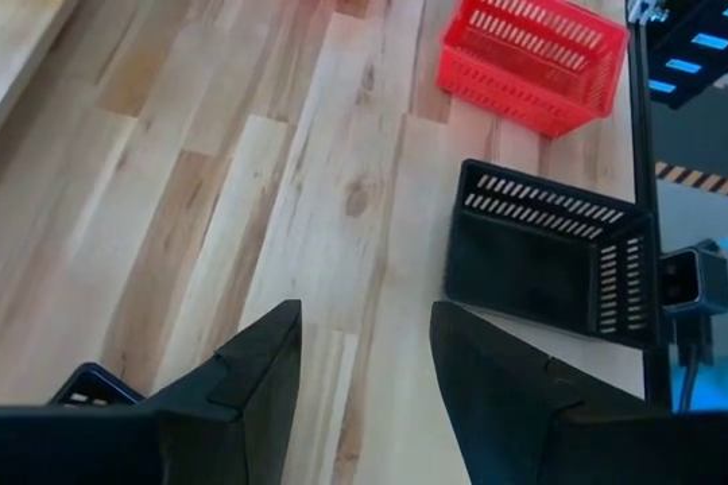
horizontal and vertical fingertip correction for the red basket at x=534, y=51: Right 19.2 centimeters; up 9.2 centimeters.
the black basket at x=552, y=262 L-R distance from jaws: Right 17.4 centimeters.
remaining stroke from the gripper tips to the red basket at x=534, y=51: 38.9 centimeters.
the black basket at x=552, y=262 distance from lens: 37.1 centimeters.
